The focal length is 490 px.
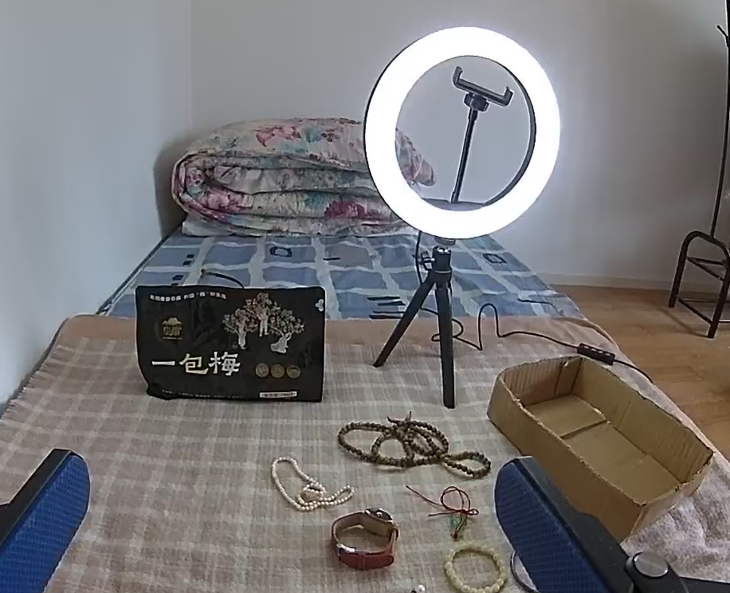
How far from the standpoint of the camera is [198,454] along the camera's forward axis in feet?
1.61

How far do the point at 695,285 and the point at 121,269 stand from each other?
2.53 meters

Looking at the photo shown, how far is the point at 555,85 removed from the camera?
1776 mm

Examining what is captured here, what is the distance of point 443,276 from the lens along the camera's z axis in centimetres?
63.6

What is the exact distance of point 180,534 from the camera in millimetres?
384

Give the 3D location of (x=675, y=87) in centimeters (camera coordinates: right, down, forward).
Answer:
(149.2, -96.8, 181.0)

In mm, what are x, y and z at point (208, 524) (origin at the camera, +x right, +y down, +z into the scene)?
(-139, 211, 402)

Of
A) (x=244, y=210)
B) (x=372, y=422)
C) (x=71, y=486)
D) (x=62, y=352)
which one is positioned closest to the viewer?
(x=71, y=486)

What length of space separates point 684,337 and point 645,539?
63.95 inches

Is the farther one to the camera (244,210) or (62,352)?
(244,210)

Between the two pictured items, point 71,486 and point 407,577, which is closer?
point 71,486

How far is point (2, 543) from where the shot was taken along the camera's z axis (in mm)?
60

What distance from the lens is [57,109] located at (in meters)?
0.64

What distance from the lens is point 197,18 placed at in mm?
1496

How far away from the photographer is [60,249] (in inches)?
27.35

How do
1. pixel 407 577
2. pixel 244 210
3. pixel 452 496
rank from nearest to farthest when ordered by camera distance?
1. pixel 407 577
2. pixel 452 496
3. pixel 244 210

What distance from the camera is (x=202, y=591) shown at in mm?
333

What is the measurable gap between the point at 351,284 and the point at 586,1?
65.87 inches

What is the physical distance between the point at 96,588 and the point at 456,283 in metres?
0.95

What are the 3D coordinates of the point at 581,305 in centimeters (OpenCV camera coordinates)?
(91.1, 3.0, 191.8)

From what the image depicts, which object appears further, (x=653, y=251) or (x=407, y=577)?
(x=653, y=251)

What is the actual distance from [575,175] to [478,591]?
1.93 m

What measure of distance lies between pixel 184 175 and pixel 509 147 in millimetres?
1286
